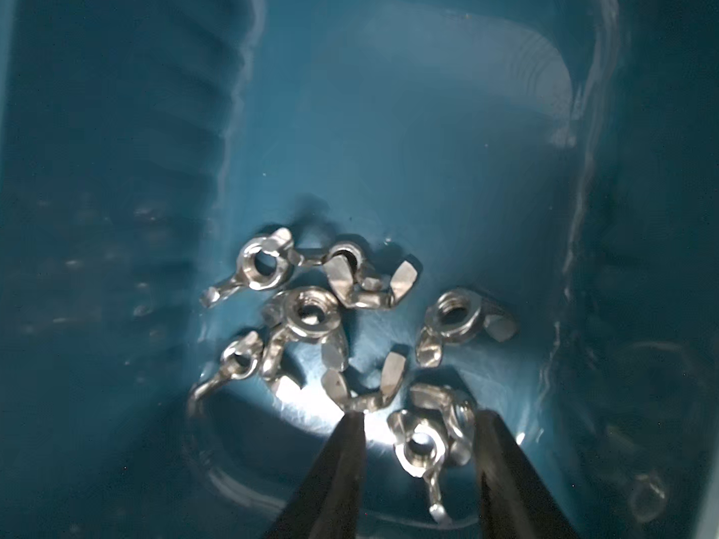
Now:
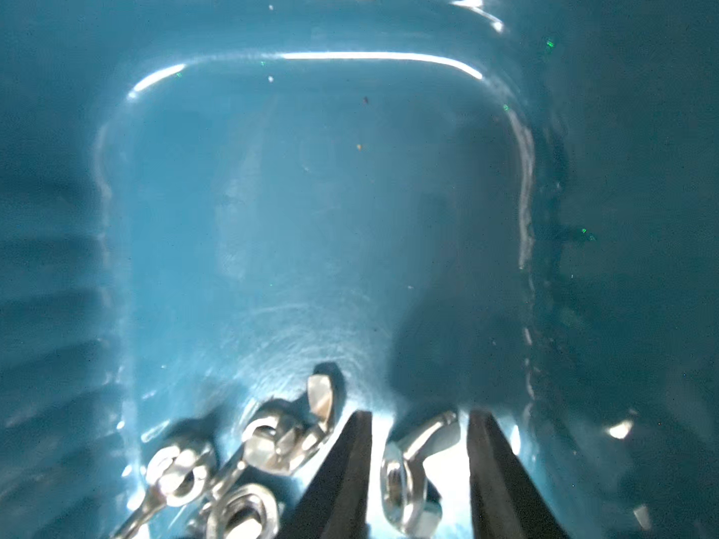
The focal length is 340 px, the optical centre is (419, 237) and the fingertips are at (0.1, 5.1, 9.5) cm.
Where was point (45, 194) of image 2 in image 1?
out of view
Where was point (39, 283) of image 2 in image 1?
[198, 66]
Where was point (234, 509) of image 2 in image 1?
[304, 303]
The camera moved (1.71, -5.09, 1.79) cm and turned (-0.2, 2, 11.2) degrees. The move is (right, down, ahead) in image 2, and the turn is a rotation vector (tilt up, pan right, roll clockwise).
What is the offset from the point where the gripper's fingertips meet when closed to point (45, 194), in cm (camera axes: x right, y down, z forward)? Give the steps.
Match in image 1: out of view, so can't triangulate
Depth by eye ≈ 9.5 cm
Right of the camera = (x − centre x) × depth ÷ focal length = (45 − 419) × 9.5 ÷ 340 = -10.4 cm
Down from the camera = (y − centre y) × depth ÷ focal length = (194 − 237) × 9.5 ÷ 340 = -1.2 cm
From the fingertips = (right, down, depth) − fingertips = (-10.4, -1.2, 9.5) − (0.1, 5.1, 9.5) = (-10.5, -6.3, 0.0) cm
Would the fingertips close on that exact spot? no
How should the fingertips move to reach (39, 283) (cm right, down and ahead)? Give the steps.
Match in image 1: (198, 66)
Lens distortion: small, but non-square pixels can throw off triangulation
Depth by eye ≈ 9.4 cm
Right of the camera = (x − centre x) × depth ÷ focal length = (39 − 419) × 9.4 ÷ 340 = -10.5 cm
Down from the camera = (y − centre y) × depth ÷ focal length = (283 − 237) × 9.4 ÷ 340 = 1.3 cm
From the fingertips = (right, down, depth) − fingertips = (-10.5, 1.3, 9.4) − (0.1, 5.1, 9.5) = (-10.6, -3.8, -0.1) cm
Would the fingertips close on that exact spot? no
